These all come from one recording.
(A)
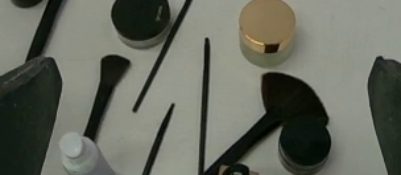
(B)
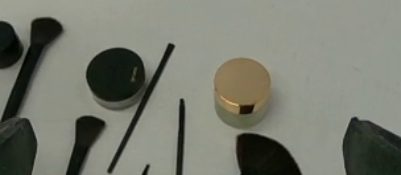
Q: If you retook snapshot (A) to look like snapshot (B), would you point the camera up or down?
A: up
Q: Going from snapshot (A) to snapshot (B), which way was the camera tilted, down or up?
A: up
